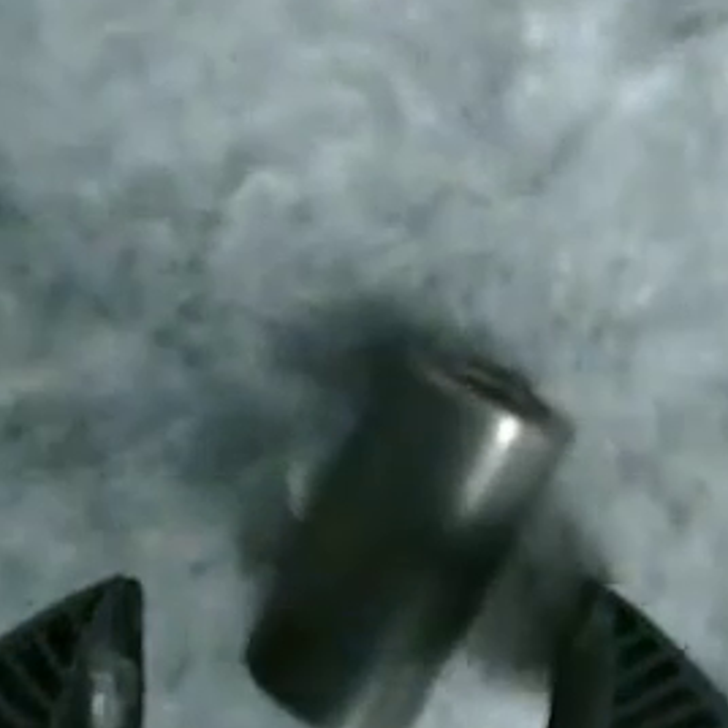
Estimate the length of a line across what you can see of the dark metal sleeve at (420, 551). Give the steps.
Physical size ≈ 1.9 cm
Edge pixels: (313, 494), (490, 589)
Size in pixels = √((490 - 313)² + (589 - 494)²) = 201 px
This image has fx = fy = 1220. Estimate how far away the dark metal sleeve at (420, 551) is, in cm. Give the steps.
Distance from the camera = focal length · physical size / size in pixels = 1220 · 1.9 / 201 = 11.5 cm
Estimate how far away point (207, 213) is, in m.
0.120
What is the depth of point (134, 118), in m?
0.120
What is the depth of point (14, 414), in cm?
12.7
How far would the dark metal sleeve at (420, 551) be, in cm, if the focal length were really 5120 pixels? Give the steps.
Distance from the camera = focal length · physical size / size in pixels = 5120 · 1.9 / 201 = 48.4 cm
